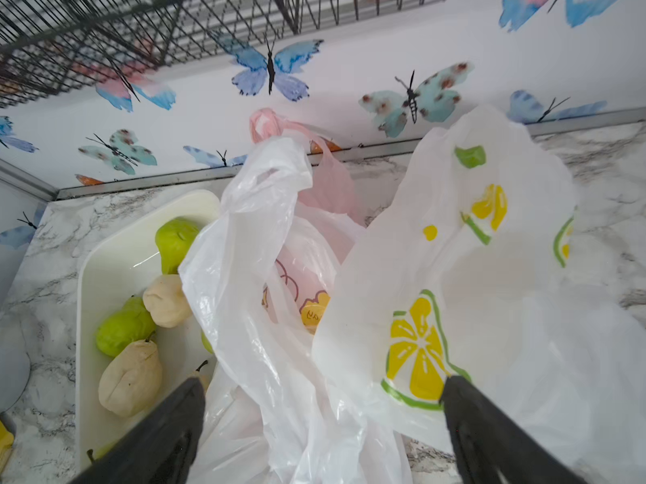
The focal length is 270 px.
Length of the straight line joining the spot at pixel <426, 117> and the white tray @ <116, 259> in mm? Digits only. 543
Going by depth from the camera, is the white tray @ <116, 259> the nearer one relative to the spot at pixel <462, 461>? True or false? false
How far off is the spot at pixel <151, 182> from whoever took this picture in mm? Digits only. 560
